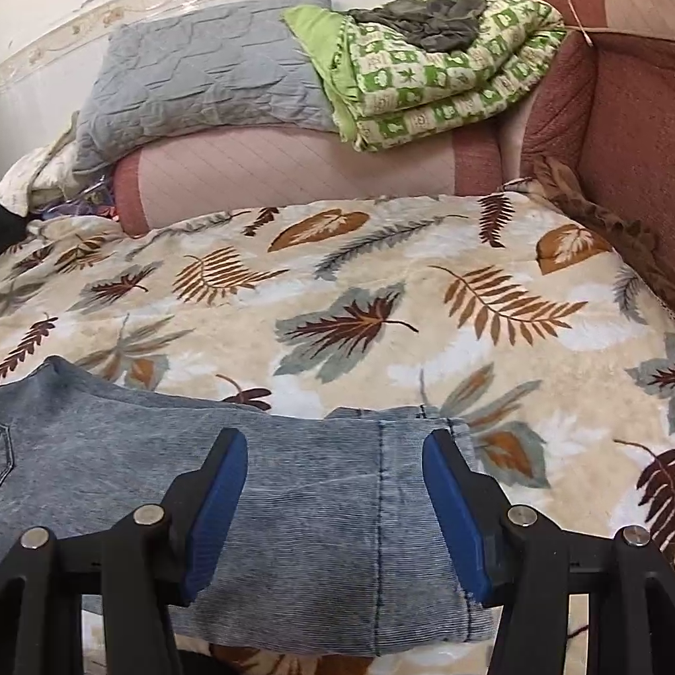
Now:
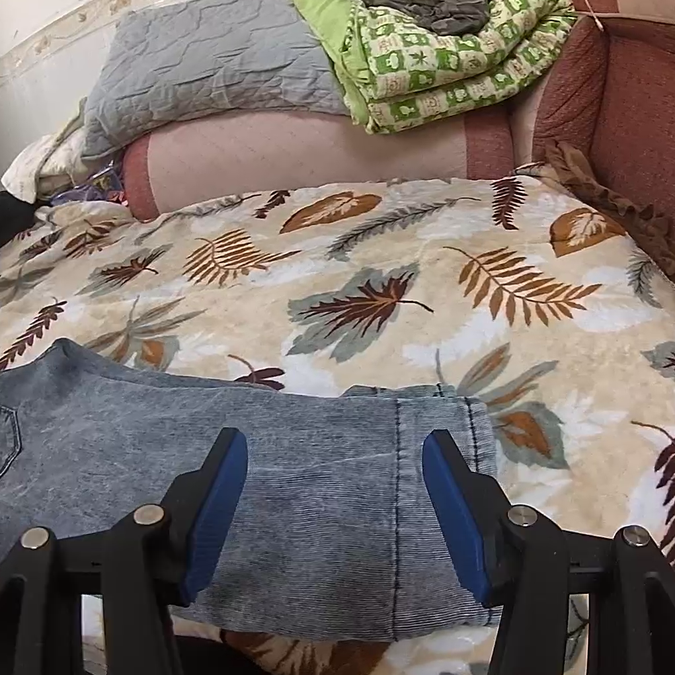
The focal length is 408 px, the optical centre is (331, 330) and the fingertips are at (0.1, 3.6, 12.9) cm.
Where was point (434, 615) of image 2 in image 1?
[416, 631]
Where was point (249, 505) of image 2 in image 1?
[237, 524]
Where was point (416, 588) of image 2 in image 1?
[398, 605]
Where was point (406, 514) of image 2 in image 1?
[388, 534]
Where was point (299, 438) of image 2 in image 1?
[284, 459]
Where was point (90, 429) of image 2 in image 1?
[82, 447]
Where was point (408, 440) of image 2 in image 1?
[391, 461]
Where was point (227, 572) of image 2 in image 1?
[216, 589]
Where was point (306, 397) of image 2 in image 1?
[291, 419]
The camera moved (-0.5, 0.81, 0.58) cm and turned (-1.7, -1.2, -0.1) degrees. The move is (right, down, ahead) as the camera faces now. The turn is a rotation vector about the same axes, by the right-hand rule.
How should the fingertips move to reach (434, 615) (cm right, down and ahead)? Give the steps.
Same point in image 1: (416, 631)
Lens distortion: too large to triangulate
Estimated depth ≈ 16.3 cm
Right of the camera ≈ 5.2 cm
Down from the camera ≈ 14.3 cm
Offset = (right, down, depth) - fingertips = (5.2, 14.3, 16.3) - (0.1, 3.6, 12.9) = (5.1, 10.7, 3.4) cm
Is that point where the fingertips would close? no
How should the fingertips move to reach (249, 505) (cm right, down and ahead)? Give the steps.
Same point in image 1: (237, 524)
Lens distortion: too large to triangulate
Estimated depth ≈ 23.8 cm
Right of the camera ≈ -5.2 cm
Down from the camera ≈ 11.1 cm
Offset = (right, down, depth) - fingertips = (-5.2, 11.1, 23.8) - (0.1, 3.6, 12.9) = (-5.3, 7.5, 10.9) cm
Is that point where the fingertips would close? no
